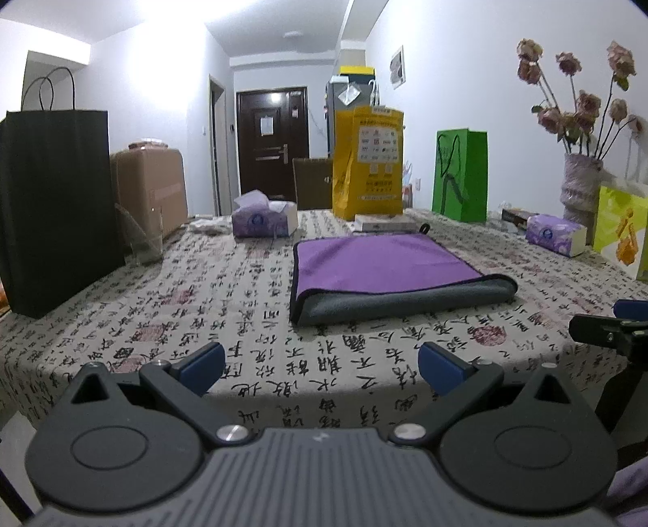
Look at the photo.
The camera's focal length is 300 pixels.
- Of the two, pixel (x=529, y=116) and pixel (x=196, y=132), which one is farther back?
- Pixel (x=196, y=132)
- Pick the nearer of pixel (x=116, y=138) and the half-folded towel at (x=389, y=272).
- The half-folded towel at (x=389, y=272)
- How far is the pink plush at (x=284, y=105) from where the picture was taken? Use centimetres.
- Not found
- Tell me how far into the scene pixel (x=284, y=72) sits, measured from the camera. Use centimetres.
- About 419.2 cm
